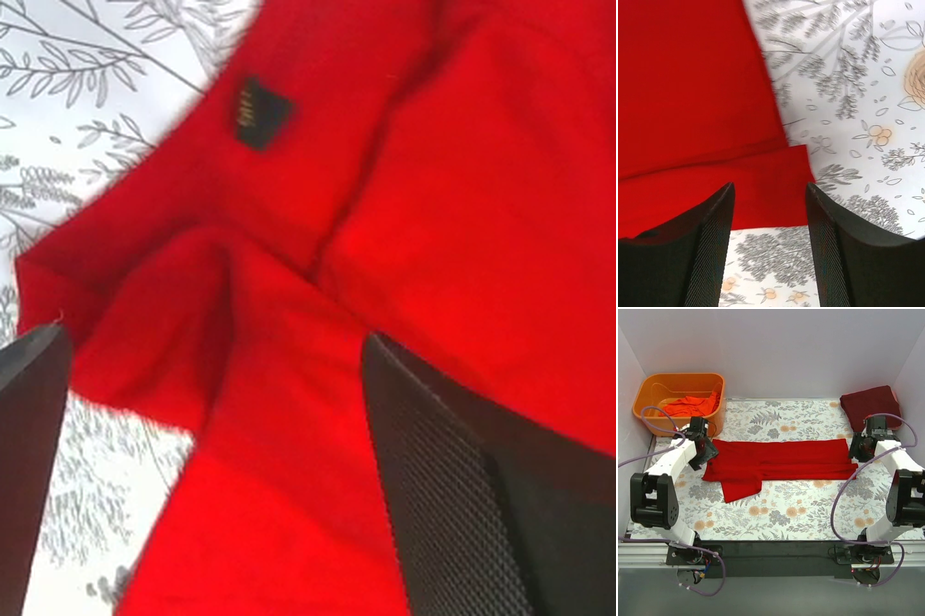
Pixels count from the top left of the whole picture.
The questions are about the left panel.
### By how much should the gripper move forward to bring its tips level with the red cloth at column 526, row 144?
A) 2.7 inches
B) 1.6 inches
A

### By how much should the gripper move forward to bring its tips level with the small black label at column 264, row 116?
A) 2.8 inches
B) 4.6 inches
A

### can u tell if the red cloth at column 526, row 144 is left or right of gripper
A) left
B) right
B

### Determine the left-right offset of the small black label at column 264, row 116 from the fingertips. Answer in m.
Right by 0.014 meters

